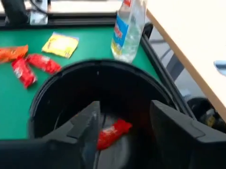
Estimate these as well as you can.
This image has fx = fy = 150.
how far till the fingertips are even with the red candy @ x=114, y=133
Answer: 13.8 cm
